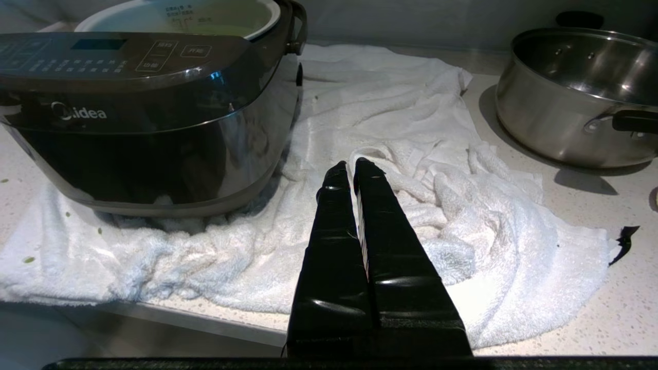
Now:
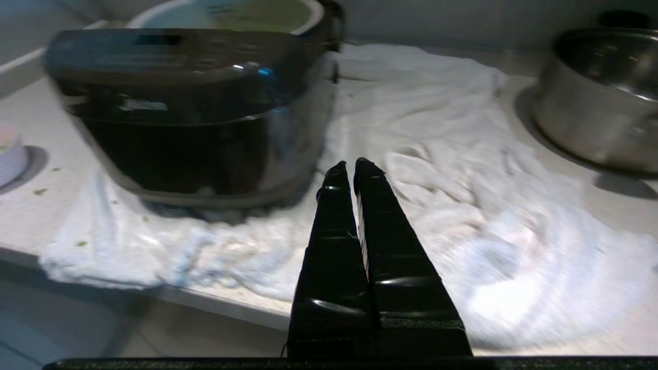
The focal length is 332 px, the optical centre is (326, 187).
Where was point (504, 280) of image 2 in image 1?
[461, 280]
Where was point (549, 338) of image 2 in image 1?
[508, 336]
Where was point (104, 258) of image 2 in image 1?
[54, 274]
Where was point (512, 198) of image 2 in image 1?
[473, 197]
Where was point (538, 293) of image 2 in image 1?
[497, 291]
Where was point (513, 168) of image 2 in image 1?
[476, 167]
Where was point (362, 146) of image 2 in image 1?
[327, 149]
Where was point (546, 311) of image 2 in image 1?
[504, 309]
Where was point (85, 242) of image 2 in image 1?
[33, 258]
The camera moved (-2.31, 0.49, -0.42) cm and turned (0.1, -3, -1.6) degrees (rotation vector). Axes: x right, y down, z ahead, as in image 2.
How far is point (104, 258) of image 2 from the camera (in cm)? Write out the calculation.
In image 1: (54, 274)
Lens distortion: small
With the camera's turn undone = (54, 274) rotated by (-0.1, 3, 1.6) degrees = (80, 264)
Shift in x = 80 - 104 = -24 px
Pixels from centre = 80 - 326 = -246 px
Depth = (focal length * move right - pixels from centre * move ahead) / shift = (332 * (-2.31) - (-246) * (-0.42)) / (-24) = (-766.92 - 103.32) / (-24) = -870.24 / (-24) = 36.3 cm
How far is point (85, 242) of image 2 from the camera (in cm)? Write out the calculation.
In image 1: (33, 258)
Lens distortion: small
With the camera's turn undone = (33, 258) rotated by (-0.1, 3, 1.6) degrees = (61, 248)
Shift in x = 61 - 85 = -24 px
Pixels from centre = 61 - 326 = -265 px
Depth = (focal length * move right - pixels from centre * move ahead) / shift = (332 * (-2.31) - (-265) * (-0.42)) / (-24) = (-766.92 - 111.3) / (-24) = -878.22 / (-24) = 36.6 cm
